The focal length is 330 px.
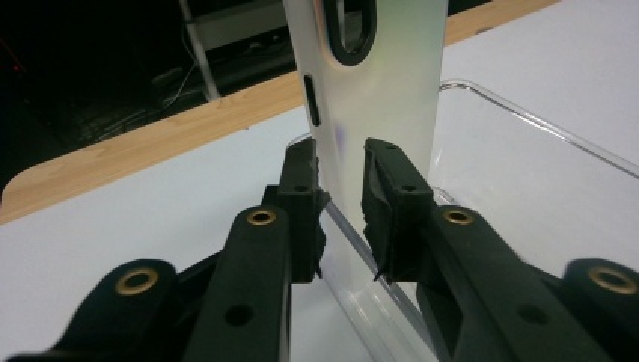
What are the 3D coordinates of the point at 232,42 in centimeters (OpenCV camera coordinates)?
(-40.7, -65.9, 155.8)

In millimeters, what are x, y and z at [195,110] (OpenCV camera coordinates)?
(-127, -72, 338)

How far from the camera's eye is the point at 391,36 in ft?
0.398

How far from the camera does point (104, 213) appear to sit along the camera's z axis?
0.215 metres

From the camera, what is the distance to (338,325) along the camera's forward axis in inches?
5.90

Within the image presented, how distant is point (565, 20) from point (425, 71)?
37.3 cm

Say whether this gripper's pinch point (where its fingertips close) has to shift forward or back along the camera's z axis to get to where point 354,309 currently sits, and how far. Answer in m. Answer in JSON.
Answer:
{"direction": "forward", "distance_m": 0.042}

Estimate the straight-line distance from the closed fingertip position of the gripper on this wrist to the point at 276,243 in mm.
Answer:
50

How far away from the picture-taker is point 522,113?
258 mm

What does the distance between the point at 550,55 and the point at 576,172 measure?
18.0 centimetres

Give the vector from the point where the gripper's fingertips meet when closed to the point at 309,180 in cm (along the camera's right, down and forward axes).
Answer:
(-1.3, -0.7, -2.5)

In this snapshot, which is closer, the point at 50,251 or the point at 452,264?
the point at 452,264

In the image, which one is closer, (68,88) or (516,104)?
(516,104)

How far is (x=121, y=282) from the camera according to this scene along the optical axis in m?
0.060

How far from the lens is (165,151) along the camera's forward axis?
29.1 cm

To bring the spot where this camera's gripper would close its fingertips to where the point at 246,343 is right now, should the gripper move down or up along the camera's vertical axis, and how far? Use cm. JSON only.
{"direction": "down", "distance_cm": 1.7}

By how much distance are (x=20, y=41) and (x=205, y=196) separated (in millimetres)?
1588

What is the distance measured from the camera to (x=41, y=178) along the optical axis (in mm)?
278

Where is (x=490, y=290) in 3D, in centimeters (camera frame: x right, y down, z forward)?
(2.9, 1.9, 5.5)

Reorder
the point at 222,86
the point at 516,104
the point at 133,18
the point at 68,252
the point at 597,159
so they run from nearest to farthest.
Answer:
the point at 68,252 < the point at 597,159 < the point at 516,104 < the point at 133,18 < the point at 222,86

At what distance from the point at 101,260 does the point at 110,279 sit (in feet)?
0.513

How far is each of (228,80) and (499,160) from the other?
1.701 metres

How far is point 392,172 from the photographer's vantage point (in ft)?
0.295

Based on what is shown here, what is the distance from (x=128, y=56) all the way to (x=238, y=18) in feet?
1.657

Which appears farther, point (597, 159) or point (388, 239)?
point (597, 159)

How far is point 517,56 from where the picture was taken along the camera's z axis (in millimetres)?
328

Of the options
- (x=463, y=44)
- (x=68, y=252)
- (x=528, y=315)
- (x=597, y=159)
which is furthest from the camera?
(x=463, y=44)
